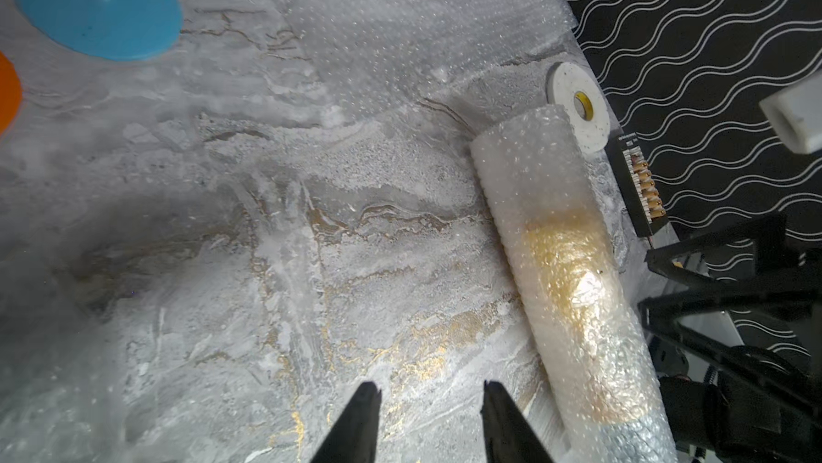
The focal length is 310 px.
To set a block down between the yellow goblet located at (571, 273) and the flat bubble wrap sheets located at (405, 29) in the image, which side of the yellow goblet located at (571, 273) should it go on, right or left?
left
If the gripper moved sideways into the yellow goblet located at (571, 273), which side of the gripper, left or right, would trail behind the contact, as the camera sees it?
left
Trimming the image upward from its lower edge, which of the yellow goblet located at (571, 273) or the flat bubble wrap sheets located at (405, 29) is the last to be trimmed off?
the flat bubble wrap sheets
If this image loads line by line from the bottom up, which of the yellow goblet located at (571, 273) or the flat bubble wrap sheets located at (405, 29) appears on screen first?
the yellow goblet
